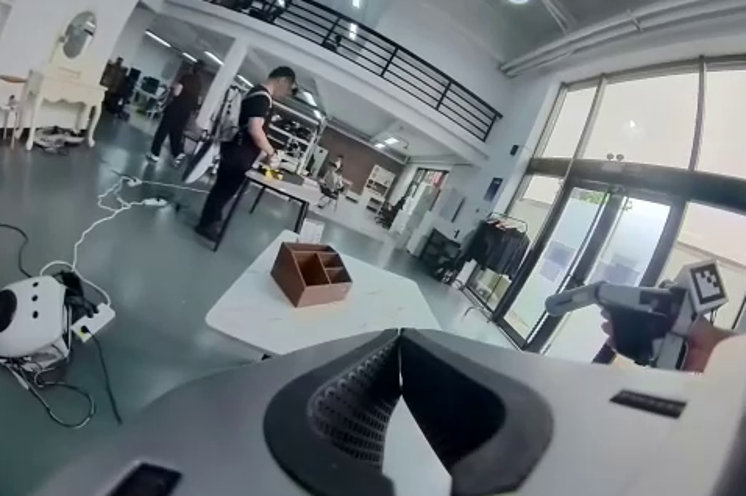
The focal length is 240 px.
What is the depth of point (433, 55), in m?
4.328
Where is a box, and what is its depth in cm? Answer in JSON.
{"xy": [311, 273], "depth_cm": 69.7}
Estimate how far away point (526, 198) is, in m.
3.803
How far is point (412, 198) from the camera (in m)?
6.053
